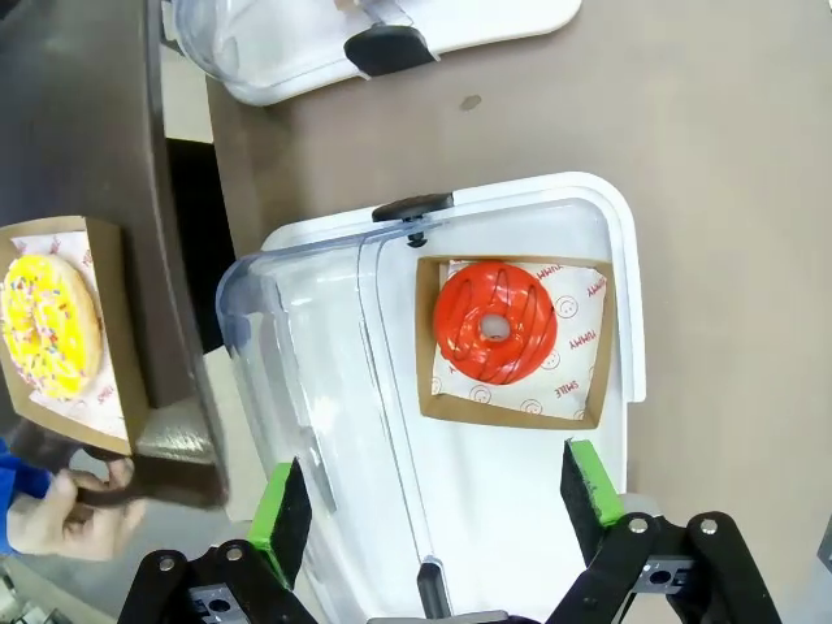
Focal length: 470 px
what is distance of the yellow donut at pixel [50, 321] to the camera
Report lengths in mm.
~213 millimetres
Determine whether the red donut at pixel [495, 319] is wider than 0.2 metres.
nope
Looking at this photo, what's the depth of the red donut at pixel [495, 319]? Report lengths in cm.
~33.8 centimetres
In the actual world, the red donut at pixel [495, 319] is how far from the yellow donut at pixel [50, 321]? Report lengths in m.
~0.297 metres
